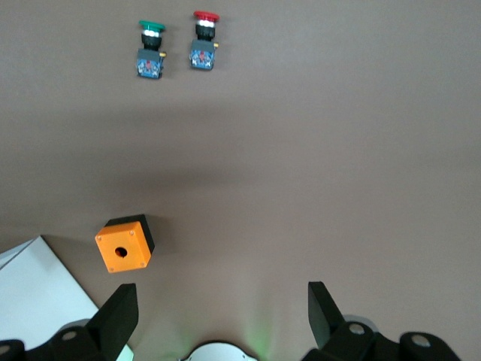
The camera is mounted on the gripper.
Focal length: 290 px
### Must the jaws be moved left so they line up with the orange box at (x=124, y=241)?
Yes.

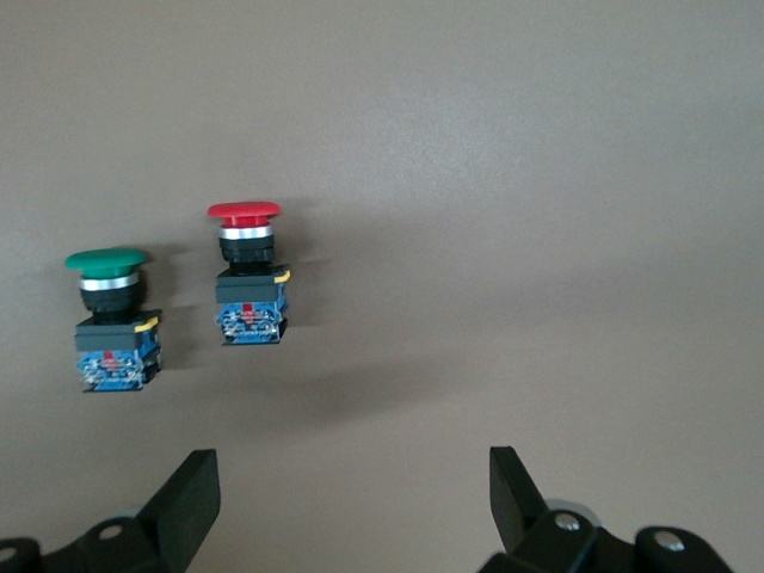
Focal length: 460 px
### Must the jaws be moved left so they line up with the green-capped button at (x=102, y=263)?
Yes.

